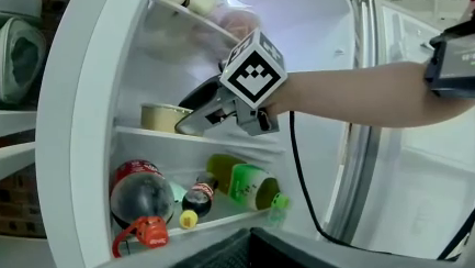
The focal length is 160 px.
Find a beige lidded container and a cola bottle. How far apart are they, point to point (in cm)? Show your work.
Beige lidded container: at (162, 115), depth ≈ 25.3 cm
Cola bottle: at (136, 197), depth ≈ 20.8 cm
Gap in the image plane ≈ 12.7 cm
Depth gap = 25.3 - 20.8 = 4.5 cm
Total distance = √(gap in the image plane² + depth gap²) = √(12.7² + 4.5²) = 13.5 cm
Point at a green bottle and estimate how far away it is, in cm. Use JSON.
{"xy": [248, 185], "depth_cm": 41.7}
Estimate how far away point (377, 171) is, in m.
0.314
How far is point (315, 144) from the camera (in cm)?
41.7
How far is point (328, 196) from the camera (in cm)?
38.0
